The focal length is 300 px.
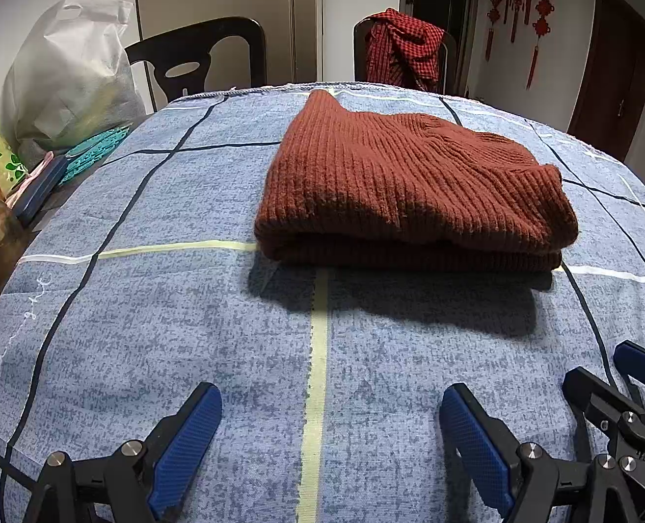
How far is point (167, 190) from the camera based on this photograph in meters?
0.216

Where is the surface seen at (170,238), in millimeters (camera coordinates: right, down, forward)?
(-95, -16, 172)

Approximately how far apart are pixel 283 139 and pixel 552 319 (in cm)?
18.3

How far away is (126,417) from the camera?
0.094 metres

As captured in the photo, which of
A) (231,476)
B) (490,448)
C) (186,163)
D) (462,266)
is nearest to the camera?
(490,448)

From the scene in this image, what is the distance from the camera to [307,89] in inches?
15.37

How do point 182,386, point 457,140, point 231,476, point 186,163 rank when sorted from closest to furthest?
point 231,476 → point 182,386 → point 457,140 → point 186,163

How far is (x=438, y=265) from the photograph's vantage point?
0.141 m

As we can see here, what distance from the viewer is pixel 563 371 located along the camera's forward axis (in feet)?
0.352

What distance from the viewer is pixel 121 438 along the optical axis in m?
0.087

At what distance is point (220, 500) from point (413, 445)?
0.242ft

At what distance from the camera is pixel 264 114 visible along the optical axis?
334 millimetres

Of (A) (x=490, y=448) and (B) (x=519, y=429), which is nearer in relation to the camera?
(A) (x=490, y=448)

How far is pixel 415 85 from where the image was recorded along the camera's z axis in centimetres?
93.3

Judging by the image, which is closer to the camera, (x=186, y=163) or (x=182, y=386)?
(x=182, y=386)

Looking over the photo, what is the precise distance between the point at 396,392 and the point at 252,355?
0.199 feet

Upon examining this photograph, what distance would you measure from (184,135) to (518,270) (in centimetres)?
34.1

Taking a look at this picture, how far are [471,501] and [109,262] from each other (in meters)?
0.230

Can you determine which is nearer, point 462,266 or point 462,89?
point 462,266

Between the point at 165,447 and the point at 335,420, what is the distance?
62 mm

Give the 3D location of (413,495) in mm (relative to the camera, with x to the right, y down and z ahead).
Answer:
(32, 81, 78)

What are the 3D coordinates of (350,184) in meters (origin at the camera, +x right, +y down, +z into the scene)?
(0.012, -0.034, 0.127)

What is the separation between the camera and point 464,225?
120mm
